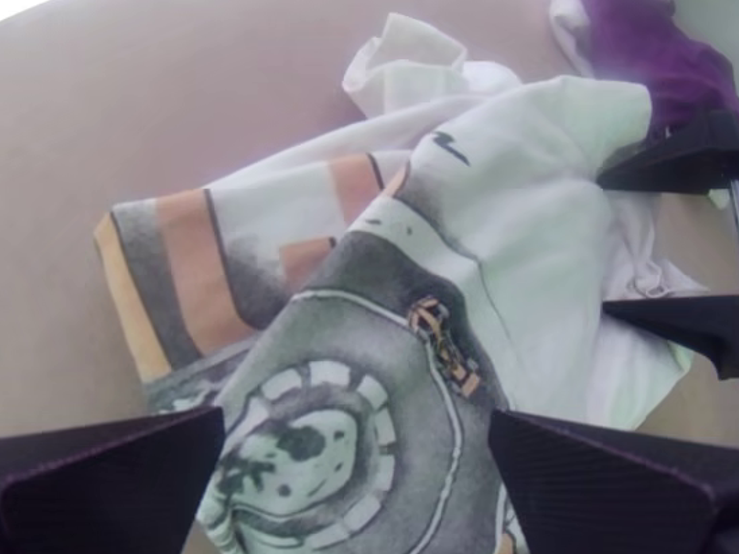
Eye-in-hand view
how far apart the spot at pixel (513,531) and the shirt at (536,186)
That's roughly 13.7cm.
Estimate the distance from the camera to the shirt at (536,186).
The camera is 18.6cm from the shirt at (536,186).
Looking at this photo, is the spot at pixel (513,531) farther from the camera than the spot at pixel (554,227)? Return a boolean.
False
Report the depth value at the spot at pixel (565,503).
Looks like 7.4cm.
